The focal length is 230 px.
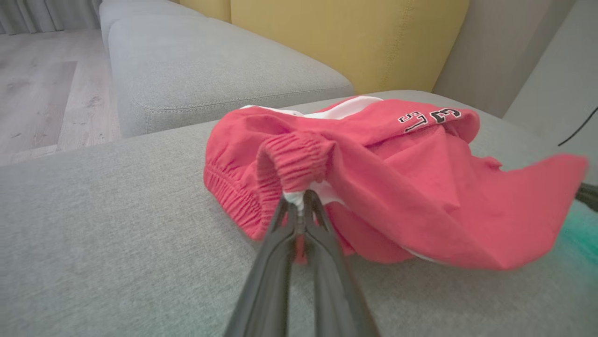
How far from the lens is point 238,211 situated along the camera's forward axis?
0.13 meters

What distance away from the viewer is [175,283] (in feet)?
0.41

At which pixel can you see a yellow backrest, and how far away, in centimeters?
(345, 37), 66.8 centimeters

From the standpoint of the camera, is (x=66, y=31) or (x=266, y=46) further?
(x=66, y=31)

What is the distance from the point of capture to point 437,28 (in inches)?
23.43

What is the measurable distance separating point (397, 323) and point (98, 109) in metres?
1.38

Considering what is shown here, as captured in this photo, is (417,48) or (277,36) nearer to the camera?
(417,48)

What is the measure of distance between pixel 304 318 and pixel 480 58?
893 mm

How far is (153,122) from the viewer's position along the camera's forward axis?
1.280 feet

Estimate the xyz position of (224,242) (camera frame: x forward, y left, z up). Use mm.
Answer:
(147, 48, -41)

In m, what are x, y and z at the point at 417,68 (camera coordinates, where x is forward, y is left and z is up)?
(0.655, -0.347, 0.323)

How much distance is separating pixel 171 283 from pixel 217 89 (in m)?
0.41

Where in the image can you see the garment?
(373, 186)

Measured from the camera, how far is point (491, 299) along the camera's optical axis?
13.8 cm

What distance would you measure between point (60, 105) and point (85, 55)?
931 mm

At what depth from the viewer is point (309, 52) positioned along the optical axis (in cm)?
80.4

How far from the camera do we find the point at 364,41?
2.043 ft

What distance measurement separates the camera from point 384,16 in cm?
56.2

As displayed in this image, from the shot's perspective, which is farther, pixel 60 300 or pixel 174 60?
pixel 174 60
